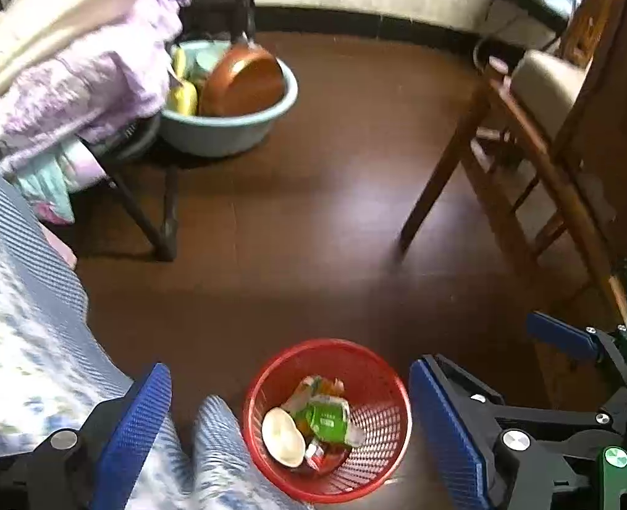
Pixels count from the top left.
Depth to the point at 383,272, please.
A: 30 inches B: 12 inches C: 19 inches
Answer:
A
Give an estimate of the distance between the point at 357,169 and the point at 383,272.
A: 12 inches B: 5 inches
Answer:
A
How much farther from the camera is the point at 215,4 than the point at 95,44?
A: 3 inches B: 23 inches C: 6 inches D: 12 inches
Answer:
B
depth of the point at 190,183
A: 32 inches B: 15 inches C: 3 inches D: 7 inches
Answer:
A
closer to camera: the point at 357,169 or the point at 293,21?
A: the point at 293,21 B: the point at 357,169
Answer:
B
